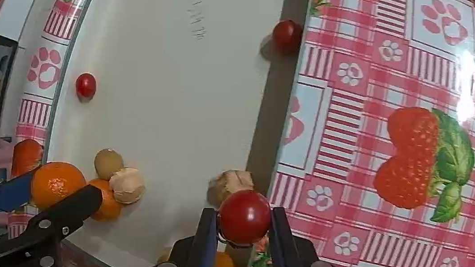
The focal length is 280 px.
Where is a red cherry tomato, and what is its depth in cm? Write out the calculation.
Location: (243, 216)
Edges: (243, 190), (245, 247)
Size in the image = sqrt((245 - 243)^2 + (247 - 190)^2) = 57 px
Actual size: about 2.4 cm
Depth = focal length * actual size / size in the image = 280 * 2.4 / 57 = 11.8 cm
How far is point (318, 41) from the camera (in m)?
0.198
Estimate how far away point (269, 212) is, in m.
0.113
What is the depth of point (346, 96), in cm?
19.2
